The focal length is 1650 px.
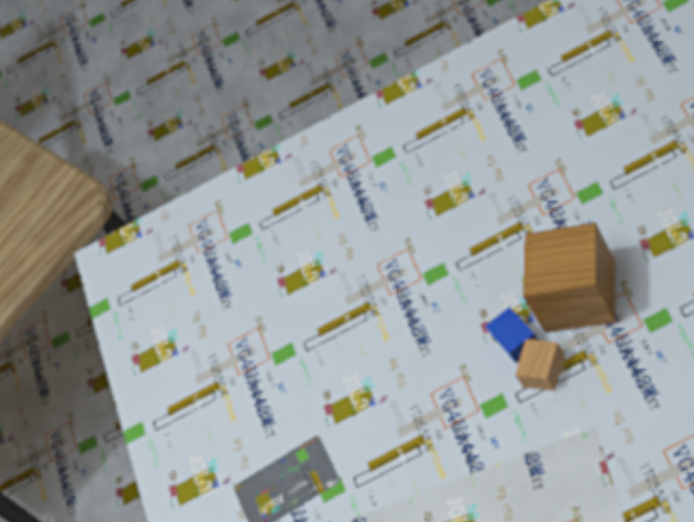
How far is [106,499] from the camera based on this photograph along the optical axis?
2.547m

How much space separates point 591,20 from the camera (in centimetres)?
154.7

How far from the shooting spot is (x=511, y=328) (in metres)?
1.371

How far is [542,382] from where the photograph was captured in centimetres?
133.7
